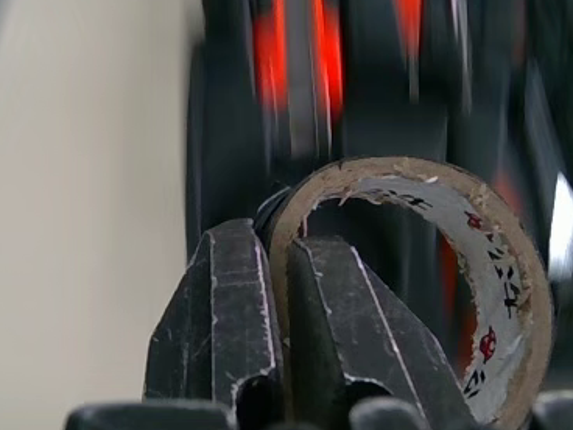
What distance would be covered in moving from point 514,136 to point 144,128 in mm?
133

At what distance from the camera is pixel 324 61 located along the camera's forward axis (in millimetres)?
219

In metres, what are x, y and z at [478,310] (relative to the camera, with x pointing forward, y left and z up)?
(0.116, -0.035, -0.017)

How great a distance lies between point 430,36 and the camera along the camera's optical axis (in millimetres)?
237

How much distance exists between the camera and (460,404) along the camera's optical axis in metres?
0.07

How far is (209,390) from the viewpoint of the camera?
6.2cm

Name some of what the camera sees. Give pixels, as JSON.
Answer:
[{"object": "tape roll", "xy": [421, 262]}]

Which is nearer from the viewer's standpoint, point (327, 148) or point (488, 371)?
point (488, 371)

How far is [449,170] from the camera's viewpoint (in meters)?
0.11

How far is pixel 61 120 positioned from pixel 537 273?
156mm

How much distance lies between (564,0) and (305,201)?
0.680 feet

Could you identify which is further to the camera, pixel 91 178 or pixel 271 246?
pixel 91 178

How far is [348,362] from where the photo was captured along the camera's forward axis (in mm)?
66

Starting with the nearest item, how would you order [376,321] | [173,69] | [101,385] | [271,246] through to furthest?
[376,321], [271,246], [101,385], [173,69]

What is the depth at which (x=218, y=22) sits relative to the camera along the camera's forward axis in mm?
220

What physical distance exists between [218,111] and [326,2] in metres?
0.07

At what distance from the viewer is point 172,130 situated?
0.683 feet

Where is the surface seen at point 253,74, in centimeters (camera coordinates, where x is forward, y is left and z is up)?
(20.9, 1.2, 4.8)
